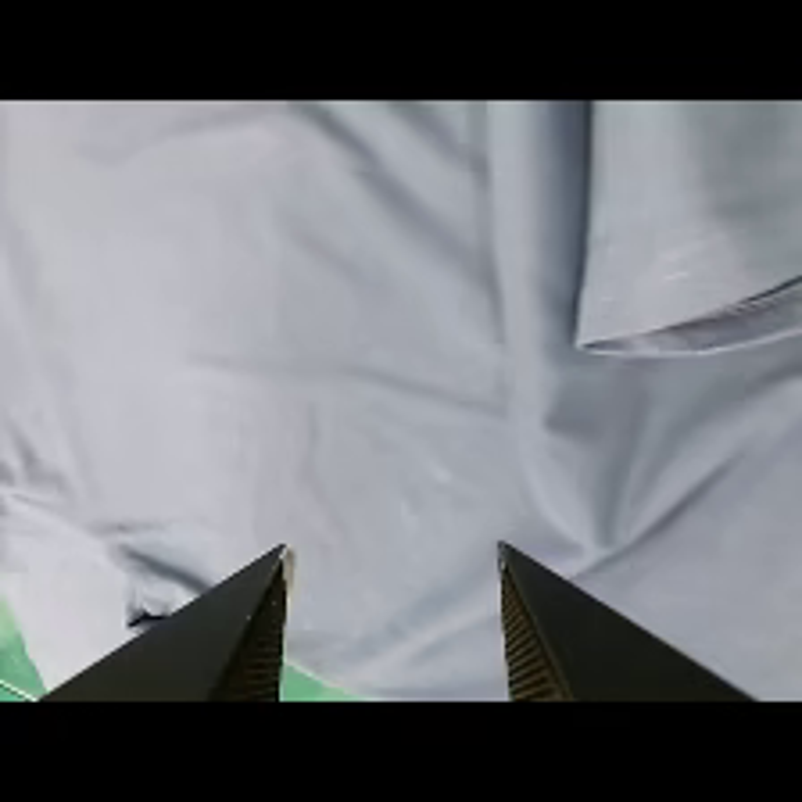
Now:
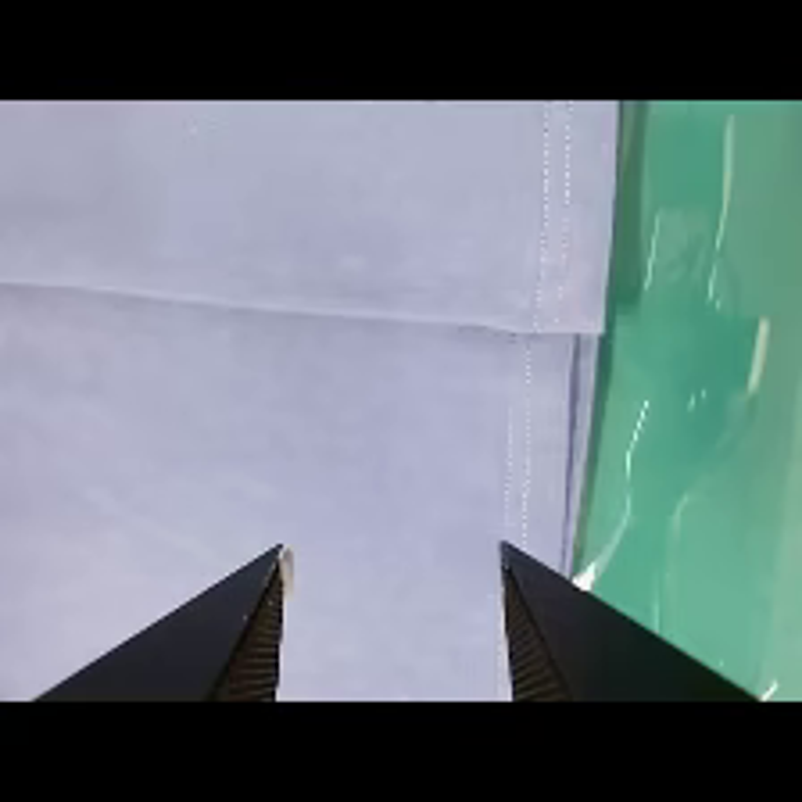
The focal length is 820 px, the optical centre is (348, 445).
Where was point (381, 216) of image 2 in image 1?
out of view
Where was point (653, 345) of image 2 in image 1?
out of view
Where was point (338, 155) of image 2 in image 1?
out of view
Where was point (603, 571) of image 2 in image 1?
out of view
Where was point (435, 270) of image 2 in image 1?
out of view
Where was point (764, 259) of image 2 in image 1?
out of view
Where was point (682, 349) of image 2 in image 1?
out of view
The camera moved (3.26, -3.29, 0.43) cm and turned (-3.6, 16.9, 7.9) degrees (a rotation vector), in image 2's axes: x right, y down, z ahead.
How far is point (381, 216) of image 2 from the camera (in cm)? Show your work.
Match in image 1: out of view, so can't triangulate
Depth by eye ≈ 29.2 cm
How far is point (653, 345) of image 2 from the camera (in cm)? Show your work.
Match in image 1: out of view, so can't triangulate
Depth by eye ≈ 27.9 cm
